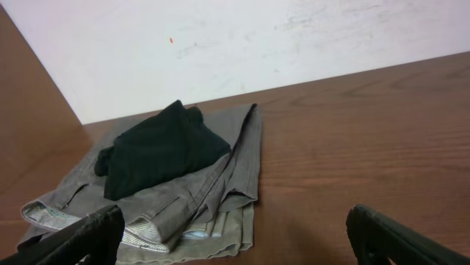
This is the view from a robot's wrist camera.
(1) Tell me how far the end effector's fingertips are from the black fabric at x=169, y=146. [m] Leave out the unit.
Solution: 0.259
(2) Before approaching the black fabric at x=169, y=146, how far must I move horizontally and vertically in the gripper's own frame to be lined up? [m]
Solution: 0.095 left; 0.093 down
